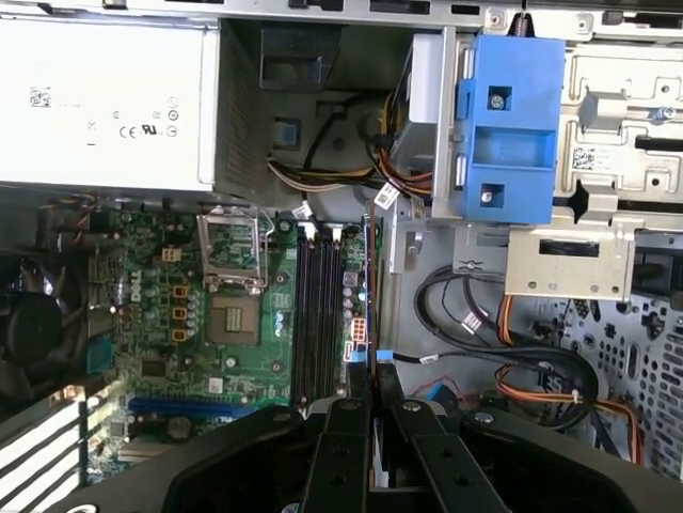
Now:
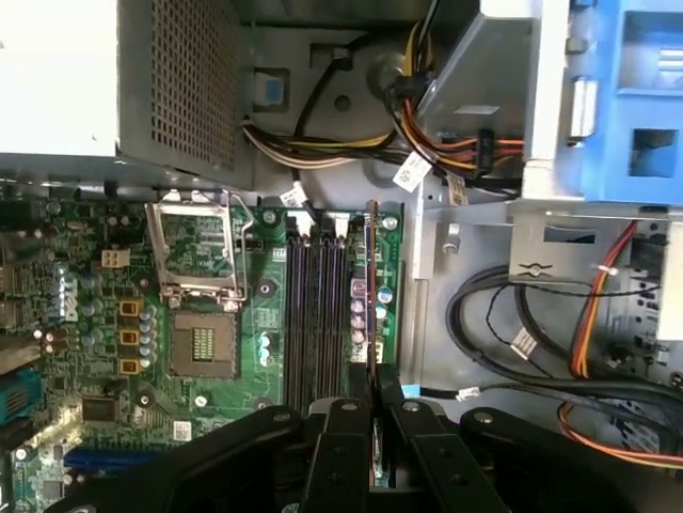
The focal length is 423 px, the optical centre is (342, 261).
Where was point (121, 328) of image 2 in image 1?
[173, 307]
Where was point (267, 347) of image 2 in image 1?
[281, 322]
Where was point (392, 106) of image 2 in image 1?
[371, 152]
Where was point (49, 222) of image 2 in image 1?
[122, 228]
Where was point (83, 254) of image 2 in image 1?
[146, 252]
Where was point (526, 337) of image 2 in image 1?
[473, 318]
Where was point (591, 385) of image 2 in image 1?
[515, 350]
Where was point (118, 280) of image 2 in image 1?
[172, 271]
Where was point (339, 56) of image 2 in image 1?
[337, 110]
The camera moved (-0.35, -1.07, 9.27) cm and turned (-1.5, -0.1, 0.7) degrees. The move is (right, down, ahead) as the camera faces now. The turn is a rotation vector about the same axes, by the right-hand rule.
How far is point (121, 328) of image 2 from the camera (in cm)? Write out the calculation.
In image 1: (173, 307)
Lens distortion: small
Without the rotation = (173, 307) rotated by (1.5, 0.1, -0.7) degrees = (175, 298)
Parallax in x = 175 - 121 = 54 px
Pixels from centre = 175 - 342 = -167 px
Depth = (focal length × move right - pixels from centre × move ahead) / parallax = (423 × (-0.35) - (-167) × 9.27) / 54 = (-148.05 - (-1548.09)) / 54 = 1400.04 / 54 = 25.9 cm
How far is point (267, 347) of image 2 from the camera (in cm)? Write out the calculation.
In image 1: (281, 322)
Lens distortion: small
Without the rotation = (281, 322) rotated by (1.5, 0.1, -0.7) degrees = (283, 311)
Parallax in y = 311 - 347 = -36 px
Pixels from centre = 311 - 261 = 50 px
Depth = (focal length × move down - pixels from centre × move ahead) / parallax = (423 × (-1.07) - 50 × 9.27) / (-36) = (-452.61 - 463.5) / (-36) = -916.11 / (-36) = 25.4 cm
